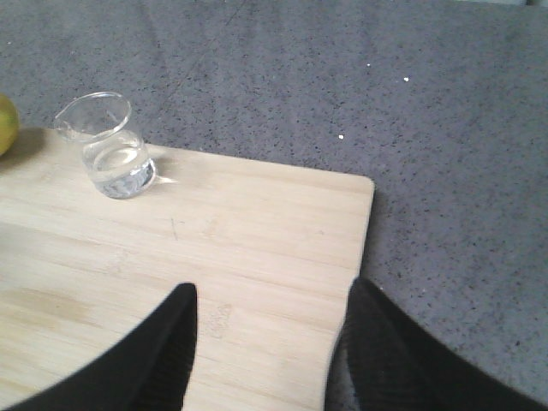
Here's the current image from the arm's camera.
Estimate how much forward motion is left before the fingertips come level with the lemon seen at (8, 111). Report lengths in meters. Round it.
0.23 m
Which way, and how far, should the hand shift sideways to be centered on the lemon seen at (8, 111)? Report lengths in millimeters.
202 mm to the left
